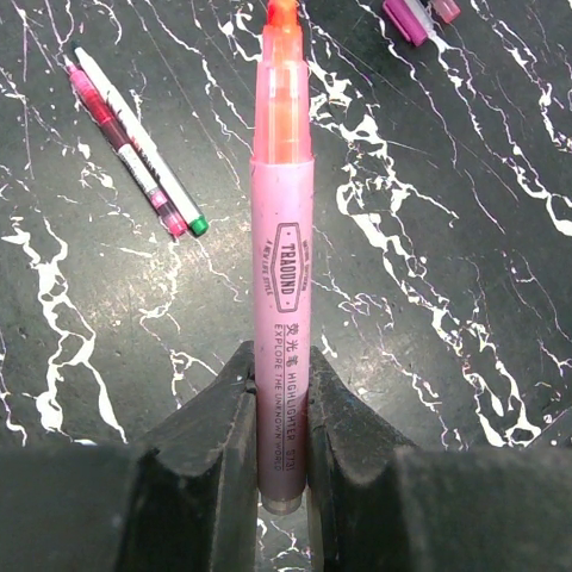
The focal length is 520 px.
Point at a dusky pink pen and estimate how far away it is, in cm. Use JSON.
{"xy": [283, 151], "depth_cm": 8.7}
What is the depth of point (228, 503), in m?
0.064
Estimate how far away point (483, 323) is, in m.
0.353
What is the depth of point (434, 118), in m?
0.367
